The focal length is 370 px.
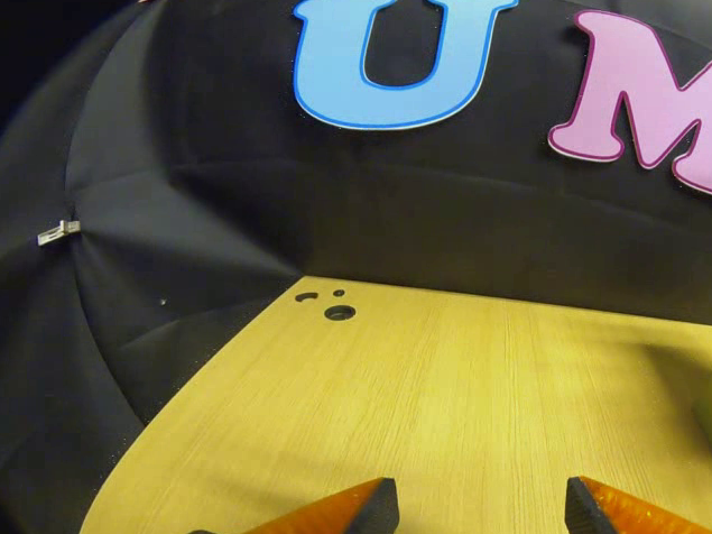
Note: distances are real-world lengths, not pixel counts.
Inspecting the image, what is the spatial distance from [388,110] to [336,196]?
0.186m

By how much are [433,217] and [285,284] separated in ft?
1.147

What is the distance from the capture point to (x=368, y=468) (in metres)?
0.294

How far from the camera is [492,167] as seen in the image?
495mm

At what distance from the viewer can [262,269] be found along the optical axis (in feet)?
2.394

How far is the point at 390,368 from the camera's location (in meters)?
0.456

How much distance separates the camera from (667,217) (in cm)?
40.6

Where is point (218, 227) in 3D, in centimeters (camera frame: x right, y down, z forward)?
(-28.2, -9.7, 68.6)

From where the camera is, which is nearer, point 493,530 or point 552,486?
point 493,530

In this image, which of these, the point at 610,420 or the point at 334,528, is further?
the point at 610,420

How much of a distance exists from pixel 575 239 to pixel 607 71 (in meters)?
0.323

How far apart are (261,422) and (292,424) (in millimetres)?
38

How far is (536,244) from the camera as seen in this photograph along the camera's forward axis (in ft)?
1.748

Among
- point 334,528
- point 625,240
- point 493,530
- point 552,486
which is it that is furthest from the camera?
point 625,240

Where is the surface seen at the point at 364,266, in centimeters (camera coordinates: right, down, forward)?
(1.6, -0.1, 67.9)

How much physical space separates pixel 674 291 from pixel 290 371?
2.167 feet

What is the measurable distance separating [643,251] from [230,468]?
0.682 meters

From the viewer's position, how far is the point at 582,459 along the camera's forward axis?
25.8 centimetres

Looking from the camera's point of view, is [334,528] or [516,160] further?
[516,160]

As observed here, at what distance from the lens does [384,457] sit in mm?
306

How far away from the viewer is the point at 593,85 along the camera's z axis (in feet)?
1.232

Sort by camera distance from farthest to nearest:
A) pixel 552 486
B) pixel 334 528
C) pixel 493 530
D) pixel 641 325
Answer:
pixel 641 325 → pixel 552 486 → pixel 493 530 → pixel 334 528

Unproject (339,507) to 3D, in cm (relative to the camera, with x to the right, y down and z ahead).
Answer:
(-1.5, 10.0, 10.9)
